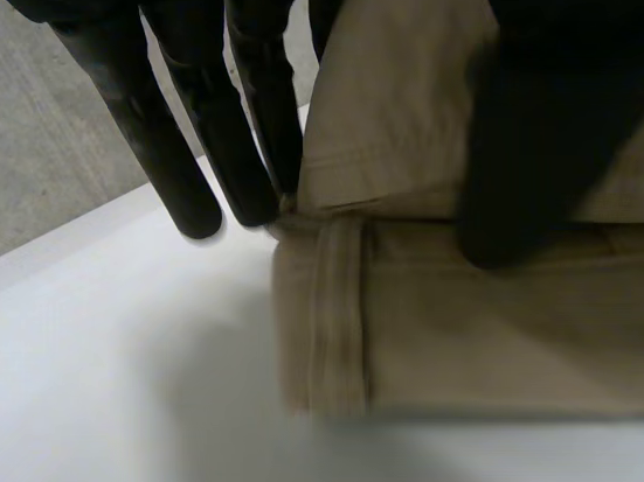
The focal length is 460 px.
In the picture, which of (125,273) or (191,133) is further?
(191,133)

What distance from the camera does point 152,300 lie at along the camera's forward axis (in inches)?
13.64

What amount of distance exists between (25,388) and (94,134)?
301 mm

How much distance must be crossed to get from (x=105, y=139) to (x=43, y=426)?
0.34 meters

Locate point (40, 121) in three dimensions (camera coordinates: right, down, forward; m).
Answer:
(-0.287, -0.121, 0.474)

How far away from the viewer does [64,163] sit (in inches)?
19.33

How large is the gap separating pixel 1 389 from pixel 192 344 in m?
0.13

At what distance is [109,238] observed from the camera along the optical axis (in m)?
0.44

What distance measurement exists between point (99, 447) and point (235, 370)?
81 mm

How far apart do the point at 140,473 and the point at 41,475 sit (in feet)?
0.19

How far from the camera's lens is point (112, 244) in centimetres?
42.7

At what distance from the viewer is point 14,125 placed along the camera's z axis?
0.46 metres

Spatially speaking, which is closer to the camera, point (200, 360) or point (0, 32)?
point (200, 360)

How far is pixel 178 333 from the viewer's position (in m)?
0.31

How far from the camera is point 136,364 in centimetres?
29.5

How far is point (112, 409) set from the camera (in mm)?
267

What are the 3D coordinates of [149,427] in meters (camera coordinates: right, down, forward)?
(-0.095, 0.103, 0.252)

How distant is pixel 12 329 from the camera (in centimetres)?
35.3

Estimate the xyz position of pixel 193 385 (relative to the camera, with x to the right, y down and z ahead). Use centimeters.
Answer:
(-7.5, 8.5, 26.8)

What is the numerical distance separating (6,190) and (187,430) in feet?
1.19

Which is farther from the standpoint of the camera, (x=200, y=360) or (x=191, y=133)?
(x=191, y=133)
